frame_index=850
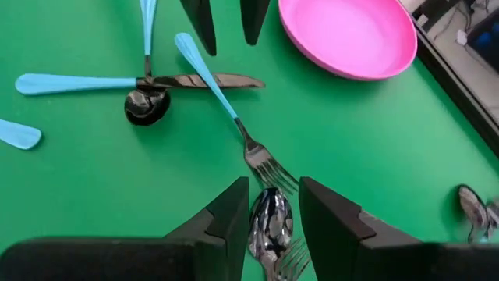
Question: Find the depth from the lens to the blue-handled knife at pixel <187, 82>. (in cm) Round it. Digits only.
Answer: 26

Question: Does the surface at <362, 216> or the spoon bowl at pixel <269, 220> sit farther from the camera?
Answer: spoon bowl at pixel <269, 220>

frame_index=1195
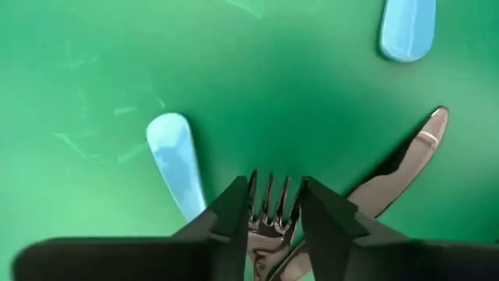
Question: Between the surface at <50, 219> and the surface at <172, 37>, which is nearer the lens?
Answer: surface at <172, 37>

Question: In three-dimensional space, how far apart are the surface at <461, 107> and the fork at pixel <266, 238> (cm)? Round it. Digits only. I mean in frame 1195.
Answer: 10

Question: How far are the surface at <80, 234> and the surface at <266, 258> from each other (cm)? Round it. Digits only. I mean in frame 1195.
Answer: 11

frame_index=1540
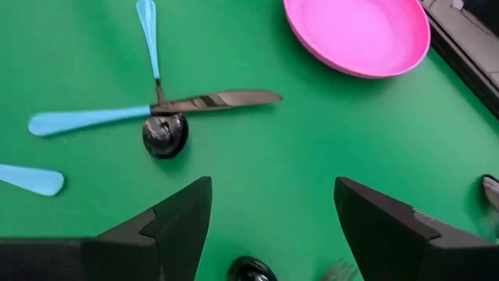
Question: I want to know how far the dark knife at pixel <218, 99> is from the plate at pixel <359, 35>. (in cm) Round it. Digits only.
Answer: 21

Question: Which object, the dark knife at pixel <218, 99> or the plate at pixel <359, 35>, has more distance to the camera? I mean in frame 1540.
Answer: plate

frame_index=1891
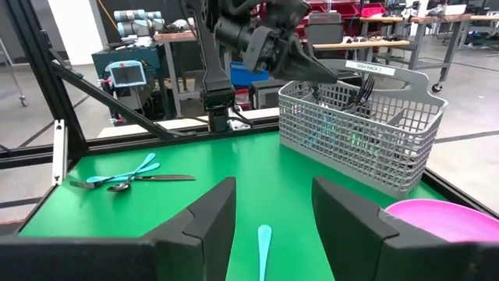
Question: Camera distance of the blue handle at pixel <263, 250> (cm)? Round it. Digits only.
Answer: 36

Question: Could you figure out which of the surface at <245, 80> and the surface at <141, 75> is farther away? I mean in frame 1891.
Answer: surface at <245, 80>

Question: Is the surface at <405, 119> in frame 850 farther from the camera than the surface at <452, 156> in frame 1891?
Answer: no

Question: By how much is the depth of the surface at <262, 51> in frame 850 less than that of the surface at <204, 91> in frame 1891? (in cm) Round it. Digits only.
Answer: 31

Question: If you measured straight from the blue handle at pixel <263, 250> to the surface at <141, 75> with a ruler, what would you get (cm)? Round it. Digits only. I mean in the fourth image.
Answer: 246

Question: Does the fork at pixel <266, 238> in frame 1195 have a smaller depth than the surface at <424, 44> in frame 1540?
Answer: yes

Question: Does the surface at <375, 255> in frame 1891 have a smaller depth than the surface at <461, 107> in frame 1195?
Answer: yes

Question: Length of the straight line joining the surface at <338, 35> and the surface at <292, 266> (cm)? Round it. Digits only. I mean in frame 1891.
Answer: 308

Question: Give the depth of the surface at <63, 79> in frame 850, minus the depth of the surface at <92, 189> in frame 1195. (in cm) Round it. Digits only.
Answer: 10

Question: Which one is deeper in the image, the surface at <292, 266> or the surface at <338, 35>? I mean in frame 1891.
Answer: surface at <338, 35>

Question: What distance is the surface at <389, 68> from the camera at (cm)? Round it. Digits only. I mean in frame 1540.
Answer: 31

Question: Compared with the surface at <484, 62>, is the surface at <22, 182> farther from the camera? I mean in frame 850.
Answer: no

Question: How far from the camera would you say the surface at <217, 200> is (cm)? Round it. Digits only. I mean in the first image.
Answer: 8

